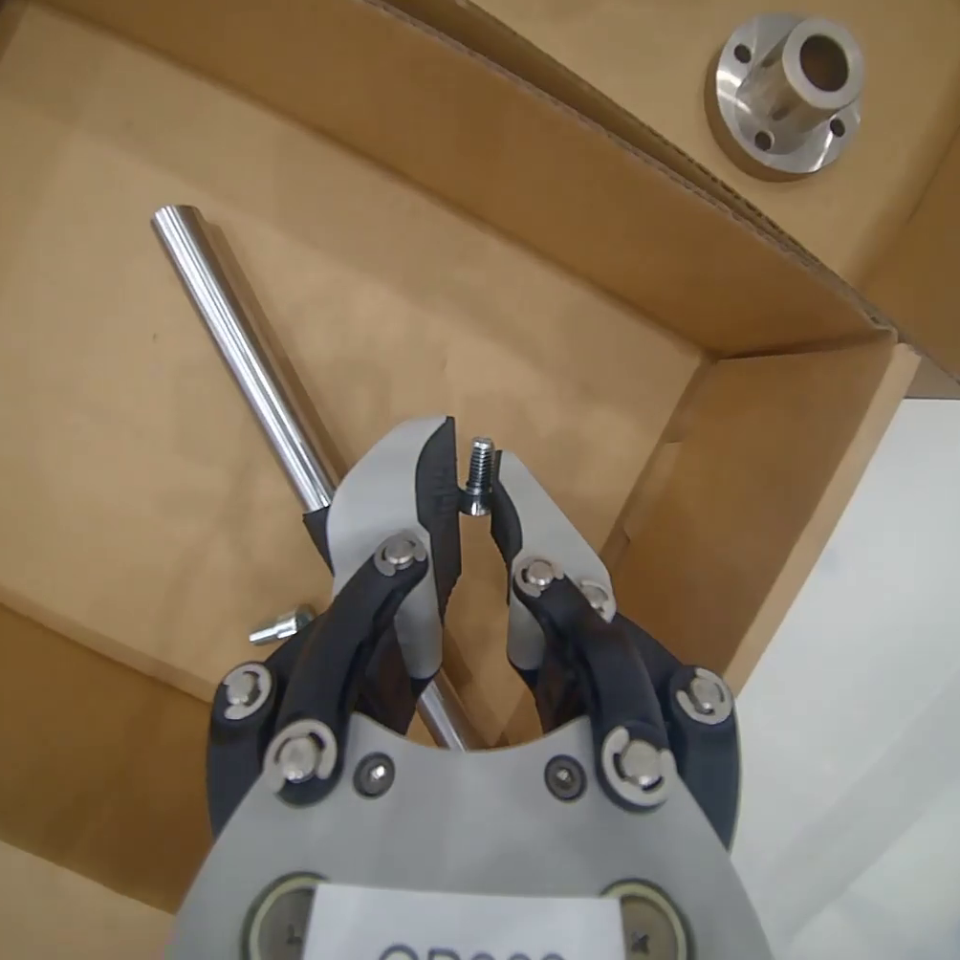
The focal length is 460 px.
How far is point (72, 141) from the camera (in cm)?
14.2
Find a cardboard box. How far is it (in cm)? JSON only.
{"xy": [35, 266], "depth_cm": 14.4}
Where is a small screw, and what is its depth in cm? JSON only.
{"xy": [479, 480], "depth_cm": 12.7}
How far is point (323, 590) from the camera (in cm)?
16.8
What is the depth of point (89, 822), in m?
0.119
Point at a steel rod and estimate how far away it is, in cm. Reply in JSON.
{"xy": [246, 353], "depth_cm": 14.5}
